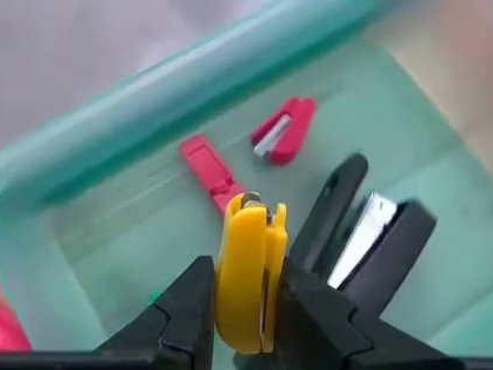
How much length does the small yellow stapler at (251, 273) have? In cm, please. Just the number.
3.9
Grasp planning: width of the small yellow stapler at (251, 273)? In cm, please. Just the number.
1.6
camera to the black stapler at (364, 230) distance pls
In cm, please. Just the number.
18.8
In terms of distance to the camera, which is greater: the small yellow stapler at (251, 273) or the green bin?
green bin
